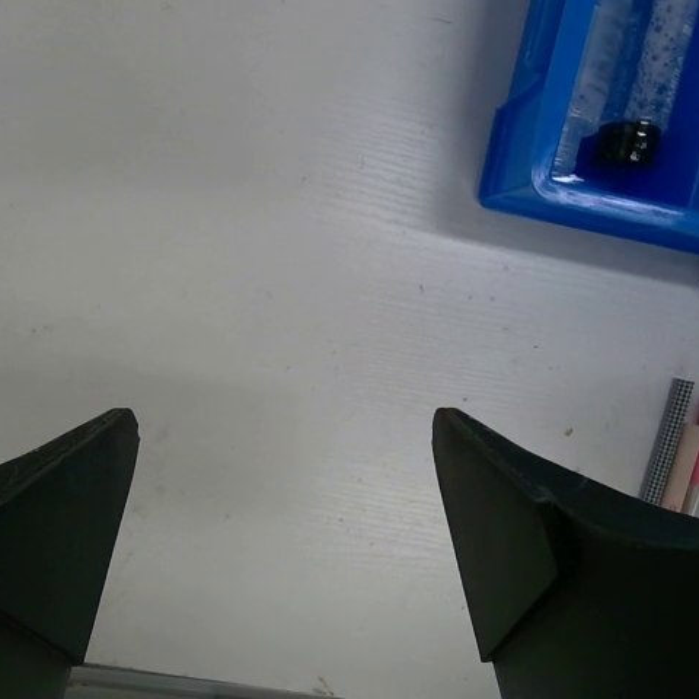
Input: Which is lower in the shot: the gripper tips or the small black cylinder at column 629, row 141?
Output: The gripper tips
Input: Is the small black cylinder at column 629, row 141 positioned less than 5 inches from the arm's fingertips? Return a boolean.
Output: False
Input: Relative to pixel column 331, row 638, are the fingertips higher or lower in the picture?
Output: Higher
